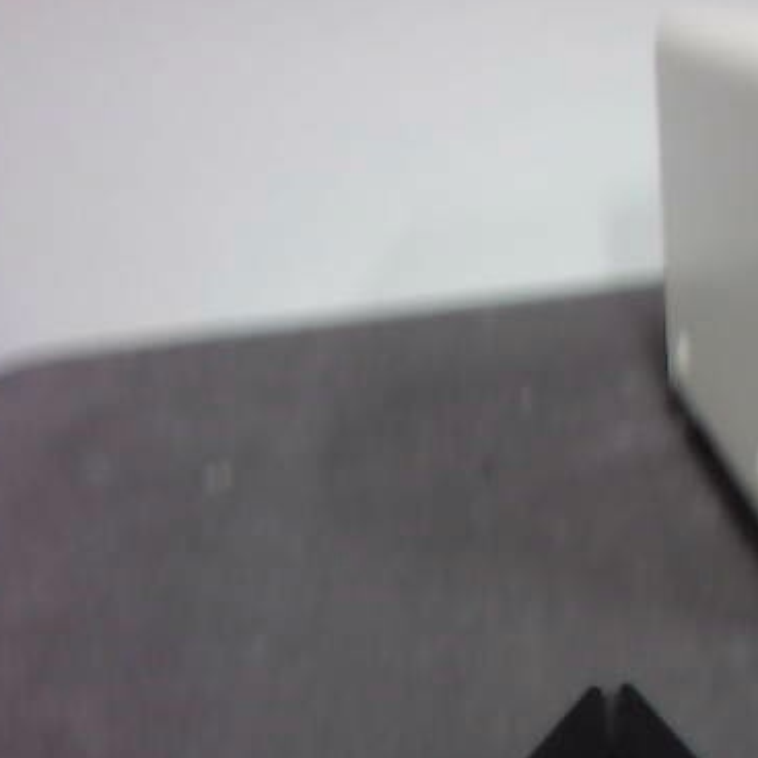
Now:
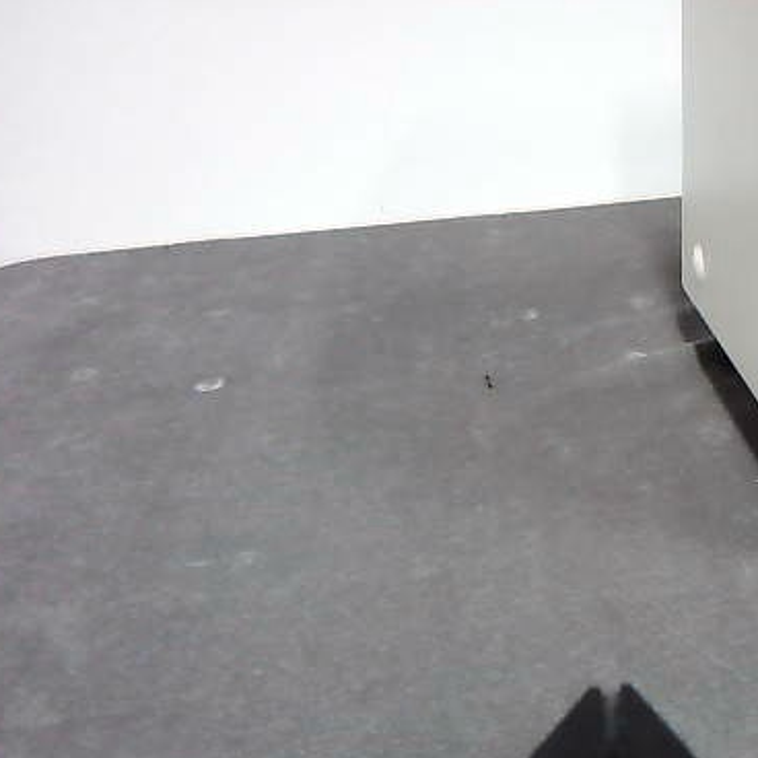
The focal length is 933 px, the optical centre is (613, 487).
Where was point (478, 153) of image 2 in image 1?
[473, 245]
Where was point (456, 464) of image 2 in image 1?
[457, 548]
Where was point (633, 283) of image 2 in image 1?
[622, 368]
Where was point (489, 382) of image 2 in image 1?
[487, 467]
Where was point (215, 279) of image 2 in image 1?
[220, 369]
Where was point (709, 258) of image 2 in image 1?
[694, 349]
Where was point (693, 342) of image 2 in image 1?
[681, 426]
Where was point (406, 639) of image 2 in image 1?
[413, 721]
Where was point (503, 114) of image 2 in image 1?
[496, 209]
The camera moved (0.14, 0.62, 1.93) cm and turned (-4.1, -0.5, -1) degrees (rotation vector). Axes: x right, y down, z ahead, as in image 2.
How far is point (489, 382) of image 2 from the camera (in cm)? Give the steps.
In image 1: (487, 467)
Lens distortion: small
Without the rotation = (487, 467) rotated by (4.1, 0.5, 1) degrees = (496, 398)
Disparity in y = 398 - 382 = 16 px
Pixels from centre = 398 - 487 = -89 px
Depth = (focal length · move down - pixels from centre · move ahead) / disparity = (933 · 0.62 - (-89) · 1.93) / 16 = (578.46 - (-171.77)) / 16 = 750.23 / 16 = 46.9 cm
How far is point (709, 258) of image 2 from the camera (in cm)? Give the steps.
In image 1: (694, 349)
Lens distortion: small
Without the rotation = (694, 349) rotated by (4.1, 0.5, 1) degrees = (706, 281)
Disparity in y = 281 - 258 = 23 px
Pixels from centre = 281 - 487 = -206 px
Depth = (focal length · move down - pixels from centre · move ahead) / disparity = (933 · 0.62 - (-206) · 1.93) / 23 = (578.46 - (-397.58)) / 23 = 976.04 / 23 = 42.4 cm
